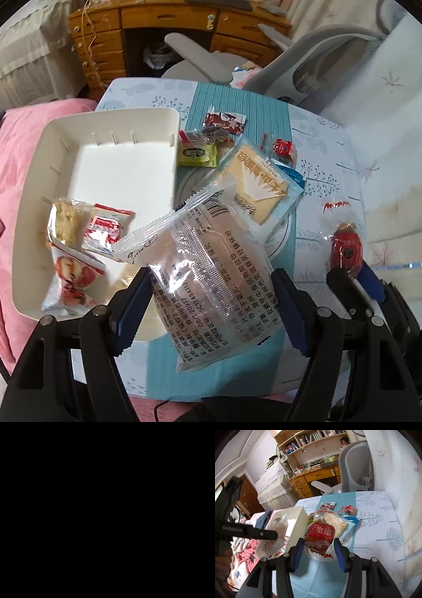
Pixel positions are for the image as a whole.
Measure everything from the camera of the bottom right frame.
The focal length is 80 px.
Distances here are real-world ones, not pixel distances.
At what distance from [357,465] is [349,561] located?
555mm

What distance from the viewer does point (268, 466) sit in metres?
1.244

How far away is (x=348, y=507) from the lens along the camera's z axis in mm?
337

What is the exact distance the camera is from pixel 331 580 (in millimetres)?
201

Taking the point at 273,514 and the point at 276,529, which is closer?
the point at 276,529

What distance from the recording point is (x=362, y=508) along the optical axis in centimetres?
34.1

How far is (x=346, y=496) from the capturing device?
0.440 m

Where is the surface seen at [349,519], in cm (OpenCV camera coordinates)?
(12.1, 0.2, 30.3)

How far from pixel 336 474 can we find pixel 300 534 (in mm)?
979

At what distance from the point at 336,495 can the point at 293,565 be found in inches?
18.97

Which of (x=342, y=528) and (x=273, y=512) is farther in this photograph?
(x=273, y=512)

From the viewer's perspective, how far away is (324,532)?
4.50 inches

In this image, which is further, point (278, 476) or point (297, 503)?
point (278, 476)

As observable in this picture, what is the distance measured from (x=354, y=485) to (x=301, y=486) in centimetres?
105.3

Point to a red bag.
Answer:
(319, 533)

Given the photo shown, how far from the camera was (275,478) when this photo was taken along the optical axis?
1.296m

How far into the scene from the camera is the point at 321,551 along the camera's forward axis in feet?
0.343

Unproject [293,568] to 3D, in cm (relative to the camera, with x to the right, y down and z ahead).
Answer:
(-2.4, 4.6, 6.0)
